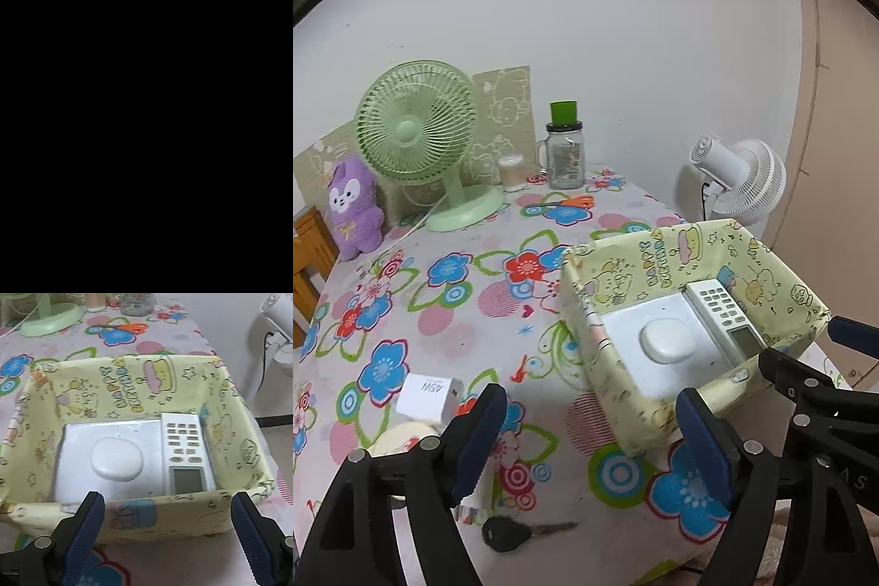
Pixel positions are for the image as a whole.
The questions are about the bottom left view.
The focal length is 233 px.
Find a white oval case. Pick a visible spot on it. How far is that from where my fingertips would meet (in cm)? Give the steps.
Where the fingertips would meet: at (168, 500), depth ≈ 12.9 cm
White oval case: at (117, 459), depth ≈ 22.9 cm
Forward = object depth - fingertip depth = 22.9 - 12.9 = 10.0 cm
Right of the fingertips ≈ -5.0 cm
Down from the fingertips ≈ -1.3 cm
Distance = sqrt(forward^2 + right^2 + down^2) = sqrt(10.0^2 + (-5.0)^2 + (-1.3)^2) = 11.3 cm
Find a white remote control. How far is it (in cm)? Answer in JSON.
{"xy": [185, 457], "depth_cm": 23.2}
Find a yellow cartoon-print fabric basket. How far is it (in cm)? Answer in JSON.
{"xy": [130, 389], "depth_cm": 24.3}
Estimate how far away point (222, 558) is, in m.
0.196
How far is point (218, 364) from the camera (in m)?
0.222
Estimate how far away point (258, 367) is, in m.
0.879
